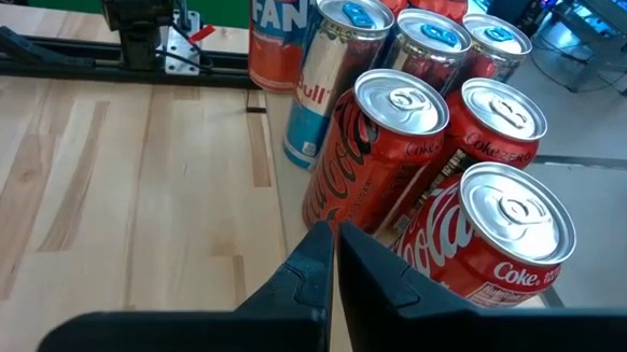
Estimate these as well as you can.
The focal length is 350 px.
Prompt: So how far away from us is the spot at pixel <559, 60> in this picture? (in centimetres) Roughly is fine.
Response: 305 cm

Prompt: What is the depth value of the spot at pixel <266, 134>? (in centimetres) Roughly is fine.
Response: 53 cm

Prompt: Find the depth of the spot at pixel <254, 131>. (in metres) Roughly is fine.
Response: 0.52 m

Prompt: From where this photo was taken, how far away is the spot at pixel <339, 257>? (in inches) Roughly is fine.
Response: 4 in

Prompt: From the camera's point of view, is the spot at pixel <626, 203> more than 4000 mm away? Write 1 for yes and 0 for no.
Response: 0

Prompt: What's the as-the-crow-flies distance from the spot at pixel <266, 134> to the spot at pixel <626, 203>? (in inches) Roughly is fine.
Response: 93 in

